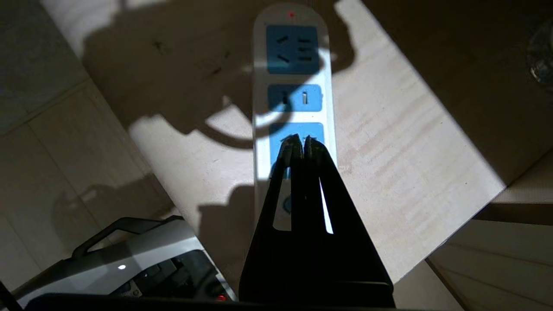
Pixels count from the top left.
The z-distance from the camera to the spot at 484,242 is 604 mm.
The depth of the spot at 534,273 exceeds that of the spot at 207,102 by 329 mm.
By my estimate, the spot at 232,59 is 214 mm from the camera.
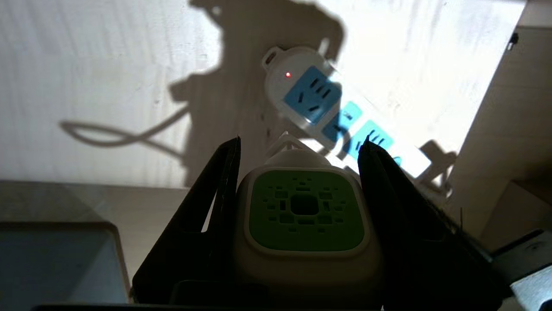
The z-distance from the camera to the spot at 106,84 is 235 mm.
The depth of the spot at 522,176 exceeds that of the spot at 211,125 by 926 mm.
By my estimate, the spot at 98,160 is 267 mm from the camera.
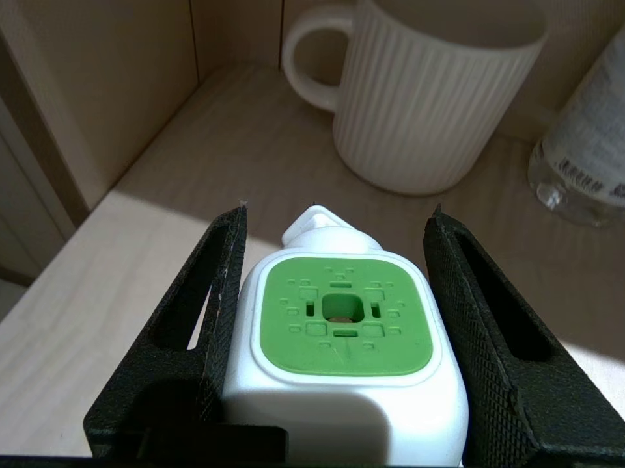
The z-distance from the camera to the spot at 51,44 is 162 mm.
The depth of the spot at 107,259 exceeds that of the spot at 387,273 by 96 mm.
By my estimate, the spot at 607,152 is 213 mm from the camera.
